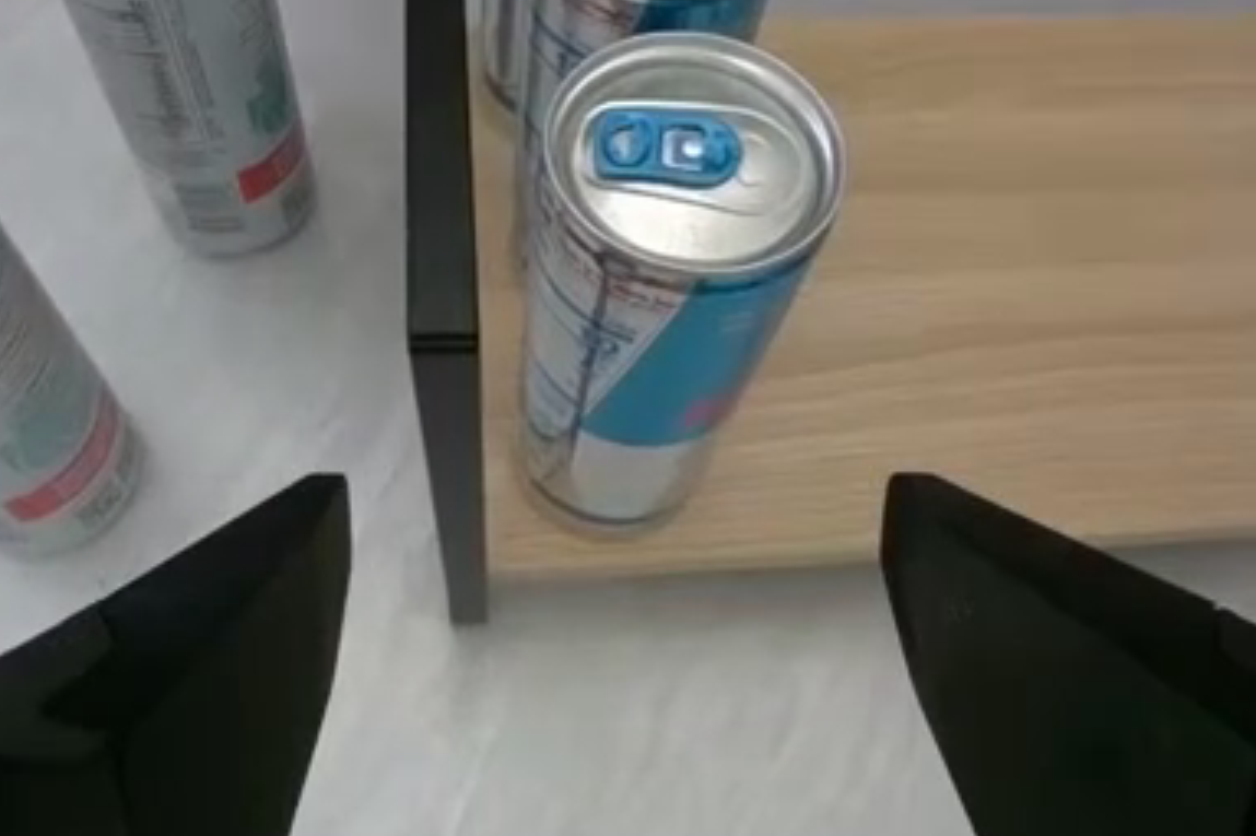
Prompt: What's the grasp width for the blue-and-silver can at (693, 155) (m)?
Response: 0.047 meters

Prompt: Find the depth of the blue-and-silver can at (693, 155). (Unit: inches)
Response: 7.1 inches

